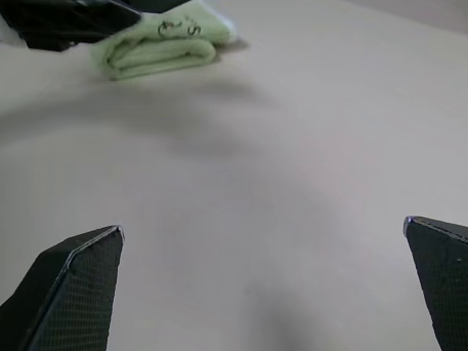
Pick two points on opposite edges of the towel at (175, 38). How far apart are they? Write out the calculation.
Actual size ≈ 15.4 cm
Edge pixels: (95, 62), (230, 22)
Size in pixels = √((230 - 95)² + (62 - 22)²) = 141 px
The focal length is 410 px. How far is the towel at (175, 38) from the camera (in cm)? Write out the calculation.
Depth = focal length · actual size / size in pixels = 410 · 15.4 / 141 = 44.8 cm
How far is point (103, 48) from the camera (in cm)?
41.8
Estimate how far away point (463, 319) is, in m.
0.08
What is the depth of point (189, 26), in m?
0.43
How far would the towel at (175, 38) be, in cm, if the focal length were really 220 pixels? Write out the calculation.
Depth = focal length · actual size / size in pixels = 220 · 15.4 / 141 = 24.0 cm
